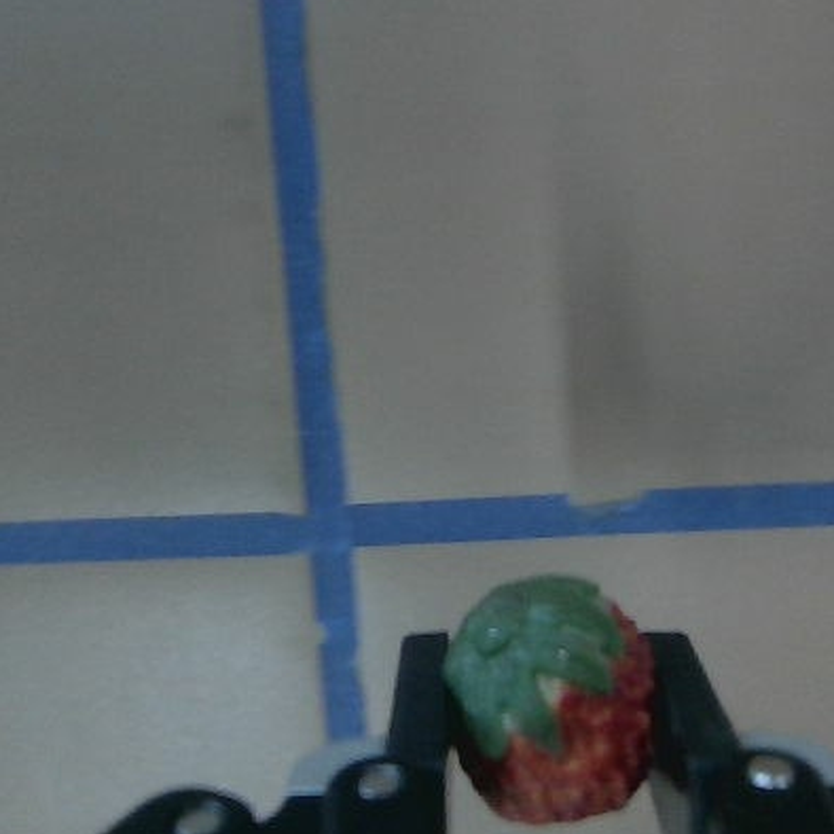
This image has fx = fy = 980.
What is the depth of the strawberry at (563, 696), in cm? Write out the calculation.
True span ≈ 2.6 cm
Edge pixels: (462, 714), (652, 682)
Apparent span = √((652 − 462)² + (714 − 682)²) = 193 px
Depth = focal length × true span ÷ apparent span = 980 × 2.6 ÷ 193 = 13.2 cm
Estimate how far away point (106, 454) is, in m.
0.221
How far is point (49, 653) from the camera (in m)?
0.226
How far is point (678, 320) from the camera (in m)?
0.210
